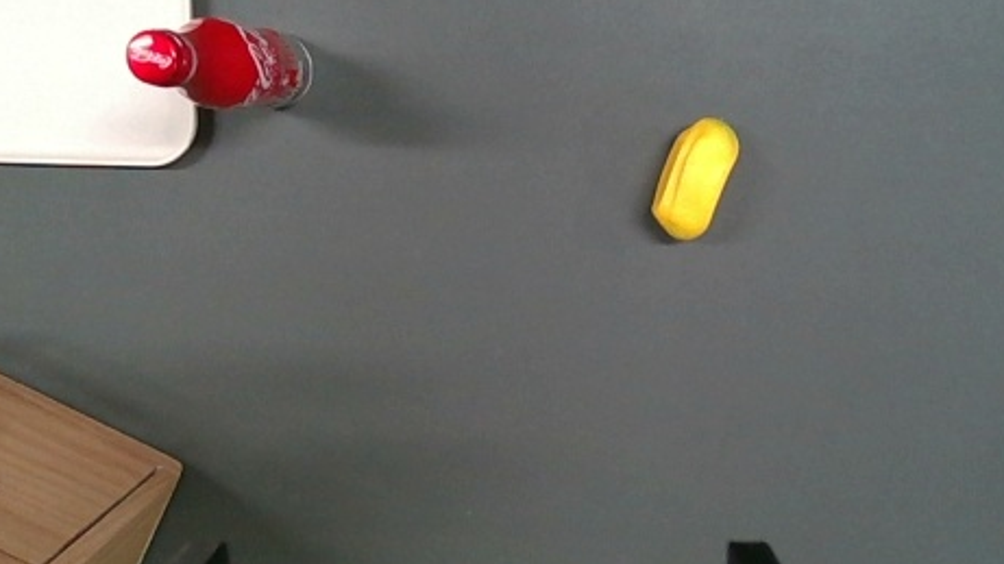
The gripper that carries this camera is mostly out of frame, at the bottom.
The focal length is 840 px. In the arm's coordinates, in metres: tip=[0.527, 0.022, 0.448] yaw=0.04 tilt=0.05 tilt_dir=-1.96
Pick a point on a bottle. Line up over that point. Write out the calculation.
Bottle: pixel (229, 64)
Spot straight below the gripper: (524, 235)
Error right in the picture ≈ -0.156 m
Error up in the picture ≈ 0.115 m
Picture right, in the arm's axes = (cos(yaw), sin(yaw)) = (cos(0.04), sin(0.04)) = (0.999, 0.040)
Picture up, in the arm's axes = (-sin(yaw), cos(yaw)) = (-0.040, 0.999)
Move = error right × picture right + error up × picture up = -0.156 × (0.999, 0.040) + 0.115 × (-0.040, 0.999) = (-0.160, 0.109) m
Goal = tip + move = (0.527, 0.022) + (-0.160, 0.109) = (0.367, 0.131) m
Length of the move = √((-0.160)² + 0.109²) = 0.194 m
Already lined up (within 0.02 m)? 0.194 ≥ 0.02, so no
